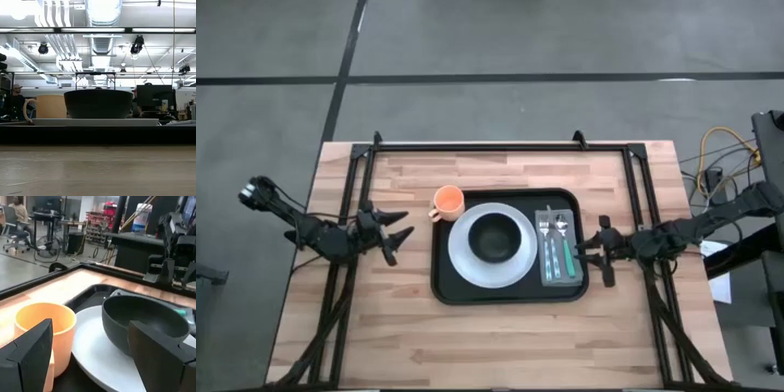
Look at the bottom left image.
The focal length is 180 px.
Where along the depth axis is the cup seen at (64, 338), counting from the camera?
0.224 m.

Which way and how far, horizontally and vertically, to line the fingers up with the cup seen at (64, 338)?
Correction is 0.023 m left and 0.073 m down.

